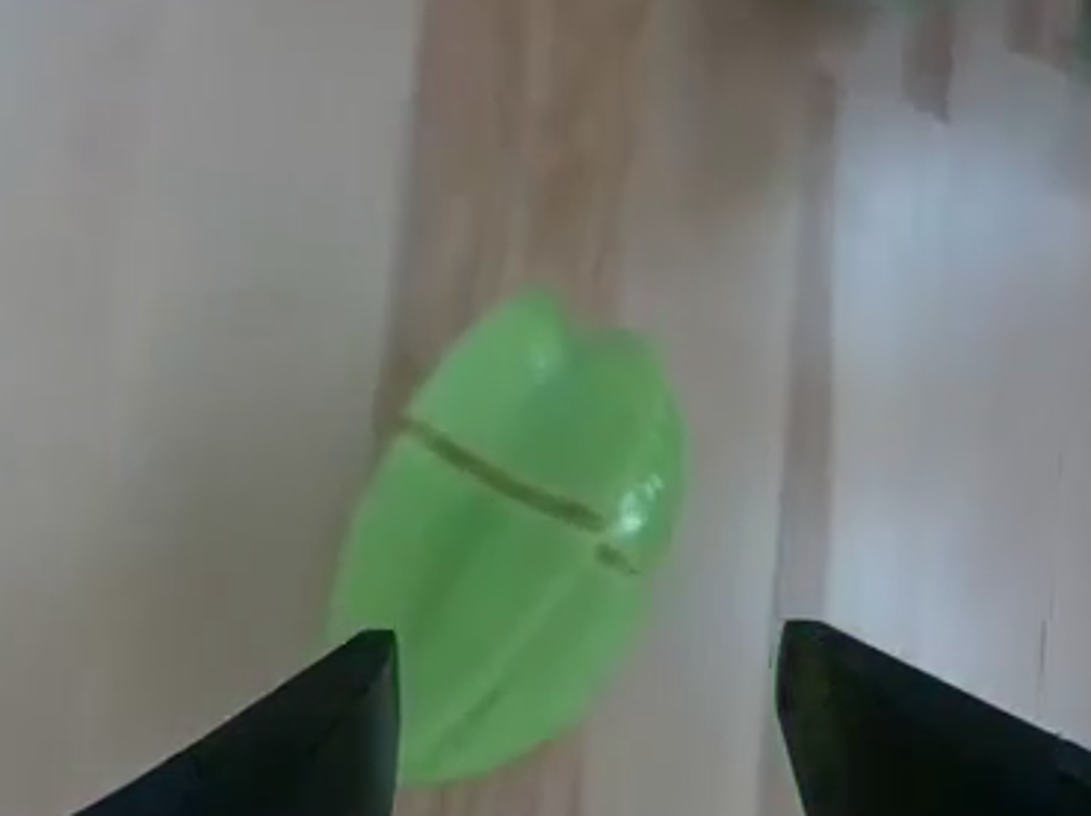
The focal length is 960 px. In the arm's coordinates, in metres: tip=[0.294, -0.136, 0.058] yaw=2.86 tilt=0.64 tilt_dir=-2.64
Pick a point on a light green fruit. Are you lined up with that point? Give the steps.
Light green fruit: pixel (518, 510)
Spot straight below the gripper: (479, 653)
Offset right in the image ≈ 0.004 m
Offset up in the image ≈ 0.020 m
Image right, in the arm's axes = (cos(yaw), sin(yaw)) = (cos(2.86), sin(2.86)) = (-0.961, 0.278)
Image up, in the arm's axes = (-sin(yaw), cos(yaw)) = (-0.278, -0.961)
Move = offset right × image right + offset up × image up = 0.004 × (-0.961, 0.278) + 0.020 × (-0.278, -0.961) = (-0.009, -0.018) m
New position = tip + move = (0.294, -0.136) + (-0.009, -0.018) = (0.285, -0.154) m
Distance to move = √((-0.009)² + (-0.018)²) = 0.02012 m
Lined up (within 0.02 m)? 0.02012 ≥ 0.02, so no
